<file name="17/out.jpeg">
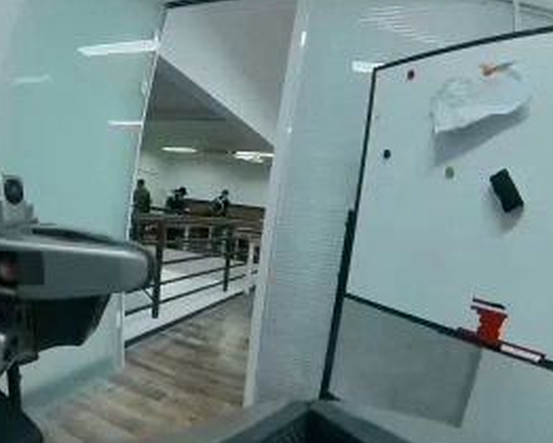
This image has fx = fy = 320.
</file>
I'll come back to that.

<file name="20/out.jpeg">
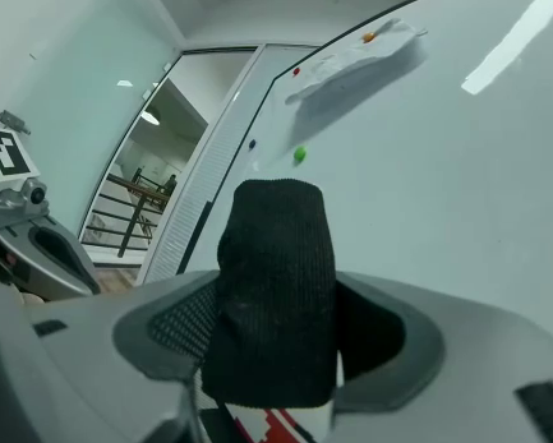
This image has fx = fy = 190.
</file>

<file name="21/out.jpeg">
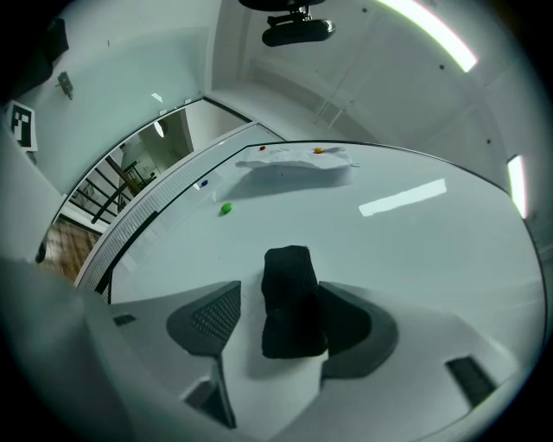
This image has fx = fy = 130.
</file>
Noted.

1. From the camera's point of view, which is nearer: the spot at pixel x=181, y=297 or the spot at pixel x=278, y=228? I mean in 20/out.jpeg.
The spot at pixel x=181, y=297.
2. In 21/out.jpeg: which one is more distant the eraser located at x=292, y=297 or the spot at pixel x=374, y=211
The spot at pixel x=374, y=211.
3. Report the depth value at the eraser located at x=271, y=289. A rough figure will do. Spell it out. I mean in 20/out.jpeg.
Ninety-three millimetres.
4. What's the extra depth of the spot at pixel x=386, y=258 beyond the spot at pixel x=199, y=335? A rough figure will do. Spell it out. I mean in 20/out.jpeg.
Seventy-five millimetres.
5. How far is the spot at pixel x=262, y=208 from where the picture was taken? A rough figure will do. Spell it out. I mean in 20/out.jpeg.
One hundred seven millimetres.
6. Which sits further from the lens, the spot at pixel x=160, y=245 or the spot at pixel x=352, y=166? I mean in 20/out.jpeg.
The spot at pixel x=160, y=245.
